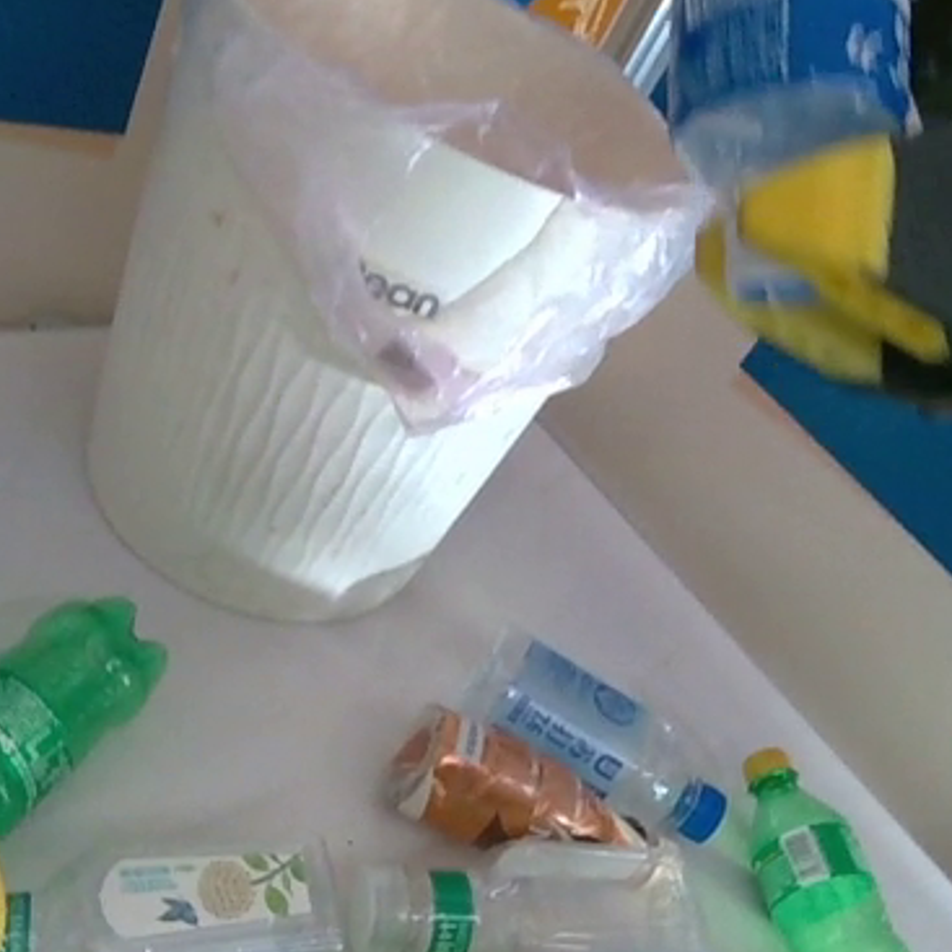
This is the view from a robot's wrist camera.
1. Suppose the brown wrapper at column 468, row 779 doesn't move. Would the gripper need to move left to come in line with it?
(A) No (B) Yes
(B) Yes
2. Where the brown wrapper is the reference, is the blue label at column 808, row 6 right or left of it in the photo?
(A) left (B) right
(B) right
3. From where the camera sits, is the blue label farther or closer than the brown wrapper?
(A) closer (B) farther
(A) closer
